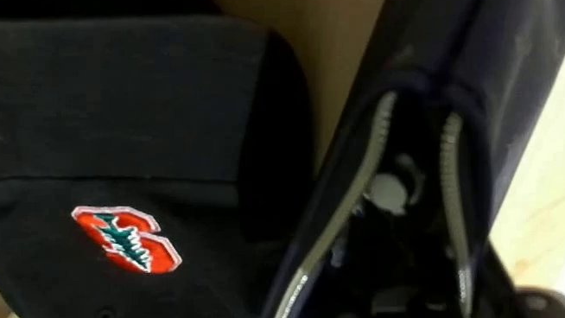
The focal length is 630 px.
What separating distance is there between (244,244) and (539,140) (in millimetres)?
132

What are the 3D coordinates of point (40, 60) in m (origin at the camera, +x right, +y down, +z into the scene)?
(-0.081, -0.033, 0.225)

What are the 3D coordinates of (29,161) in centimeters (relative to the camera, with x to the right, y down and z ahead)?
(-9.9, 0.1, 26.1)

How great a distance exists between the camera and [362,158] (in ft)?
0.462

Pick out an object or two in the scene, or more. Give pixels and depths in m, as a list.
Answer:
- purse (465, 26): 0.137 m

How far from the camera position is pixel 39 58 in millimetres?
224

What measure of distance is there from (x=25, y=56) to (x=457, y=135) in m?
0.156

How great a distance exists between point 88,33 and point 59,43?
12 mm

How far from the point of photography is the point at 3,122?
24.9 cm

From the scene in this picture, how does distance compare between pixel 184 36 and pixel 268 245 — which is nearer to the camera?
pixel 184 36

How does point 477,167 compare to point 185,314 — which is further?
point 185,314

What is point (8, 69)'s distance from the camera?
0.230 meters

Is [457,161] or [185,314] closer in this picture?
[457,161]

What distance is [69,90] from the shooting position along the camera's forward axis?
231 millimetres

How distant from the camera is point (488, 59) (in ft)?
0.446

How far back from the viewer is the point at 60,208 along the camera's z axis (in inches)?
10.77

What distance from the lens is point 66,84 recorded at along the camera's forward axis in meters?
0.229

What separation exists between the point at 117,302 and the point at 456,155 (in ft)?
0.690
